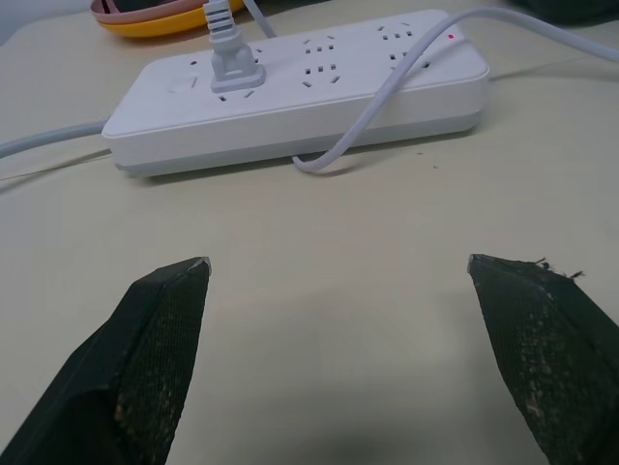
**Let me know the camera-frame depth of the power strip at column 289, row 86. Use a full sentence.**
The estimated depth of the power strip at column 289, row 86 from the camera is 20.2 centimetres.

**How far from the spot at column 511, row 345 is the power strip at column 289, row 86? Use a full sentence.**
As the crow flies, the power strip at column 289, row 86 to the spot at column 511, row 345 is 16.7 centimetres.

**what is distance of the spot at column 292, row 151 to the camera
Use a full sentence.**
The spot at column 292, row 151 is at a depth of 20.6 centimetres.

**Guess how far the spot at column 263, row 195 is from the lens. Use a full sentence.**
The distance from the camera to the spot at column 263, row 195 is 19.7 centimetres.

